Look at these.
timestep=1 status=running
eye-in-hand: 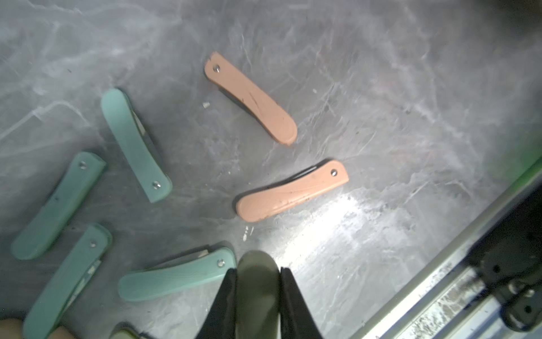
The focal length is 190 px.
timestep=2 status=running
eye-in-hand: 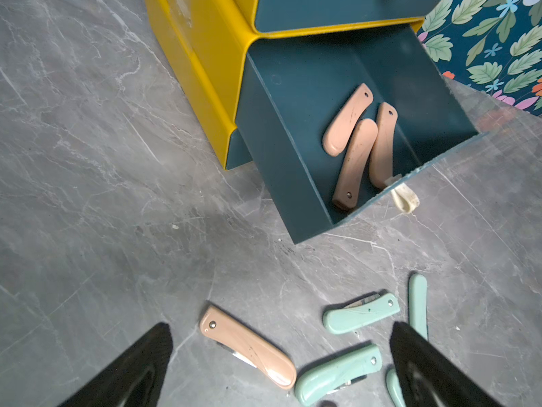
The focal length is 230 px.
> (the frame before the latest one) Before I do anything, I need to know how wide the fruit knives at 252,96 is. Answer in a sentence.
Side to side, the width of the fruit knives at 252,96 is about 2.0 cm.
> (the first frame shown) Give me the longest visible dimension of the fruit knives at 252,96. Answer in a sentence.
In the real world, the longest dimension of the fruit knives at 252,96 is about 10.0 cm.
